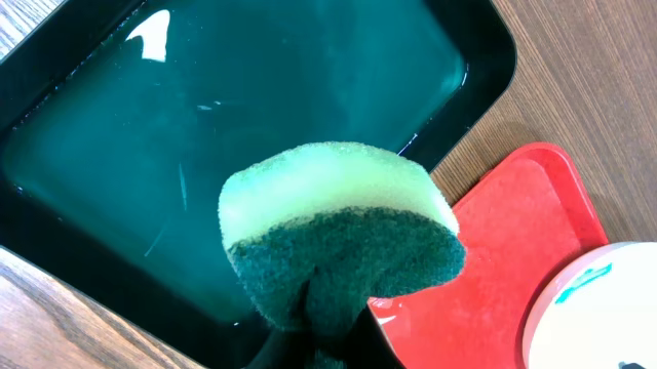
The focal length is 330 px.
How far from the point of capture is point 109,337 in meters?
0.209

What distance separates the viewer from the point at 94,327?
0.673 feet

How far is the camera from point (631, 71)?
29.5cm

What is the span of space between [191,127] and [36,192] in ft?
0.292

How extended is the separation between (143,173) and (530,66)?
292 mm

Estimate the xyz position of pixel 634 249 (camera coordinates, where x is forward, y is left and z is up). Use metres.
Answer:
(0.285, -0.264, -0.055)

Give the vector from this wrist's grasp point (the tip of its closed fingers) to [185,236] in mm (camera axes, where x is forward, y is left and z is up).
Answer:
(112, 89, 2)

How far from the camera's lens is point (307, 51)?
209 mm

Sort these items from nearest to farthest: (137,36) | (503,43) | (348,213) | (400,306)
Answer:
1. (348,213)
2. (137,36)
3. (503,43)
4. (400,306)

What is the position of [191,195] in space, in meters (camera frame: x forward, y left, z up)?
(0.205, 0.085, -0.006)

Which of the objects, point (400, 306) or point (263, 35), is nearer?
point (263, 35)

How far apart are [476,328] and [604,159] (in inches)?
7.71

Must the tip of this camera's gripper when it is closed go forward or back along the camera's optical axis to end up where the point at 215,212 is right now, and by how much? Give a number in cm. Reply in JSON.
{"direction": "forward", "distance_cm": 11.5}

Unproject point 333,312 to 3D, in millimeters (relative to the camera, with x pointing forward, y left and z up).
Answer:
(69, -1, -26)

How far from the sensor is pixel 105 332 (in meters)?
0.207

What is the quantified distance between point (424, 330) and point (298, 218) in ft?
0.847

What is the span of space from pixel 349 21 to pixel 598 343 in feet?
1.267

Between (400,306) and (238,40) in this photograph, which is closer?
(238,40)

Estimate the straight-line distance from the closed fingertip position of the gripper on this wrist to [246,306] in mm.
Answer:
151

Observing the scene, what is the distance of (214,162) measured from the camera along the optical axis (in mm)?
205

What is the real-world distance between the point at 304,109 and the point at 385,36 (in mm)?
74

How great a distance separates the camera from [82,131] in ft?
0.595

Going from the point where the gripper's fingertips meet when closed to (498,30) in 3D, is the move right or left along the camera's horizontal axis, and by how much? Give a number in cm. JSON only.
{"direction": "right", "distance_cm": 10.6}

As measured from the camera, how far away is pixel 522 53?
0.850ft

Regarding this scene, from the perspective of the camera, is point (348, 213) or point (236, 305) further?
point (236, 305)

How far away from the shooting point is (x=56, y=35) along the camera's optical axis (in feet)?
0.485

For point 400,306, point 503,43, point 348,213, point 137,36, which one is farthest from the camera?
point 400,306
